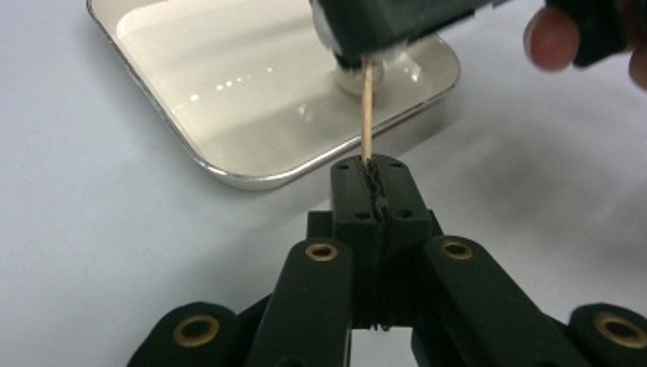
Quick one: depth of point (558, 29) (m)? roughly 0.124 m
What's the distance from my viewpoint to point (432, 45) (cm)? roughly 21.5 cm
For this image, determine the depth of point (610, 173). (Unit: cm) roughly 20.5 cm
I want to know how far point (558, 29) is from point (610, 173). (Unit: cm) roughly 12.0 cm
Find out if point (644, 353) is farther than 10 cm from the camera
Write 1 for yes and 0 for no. 0
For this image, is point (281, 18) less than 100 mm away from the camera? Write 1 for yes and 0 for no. 0
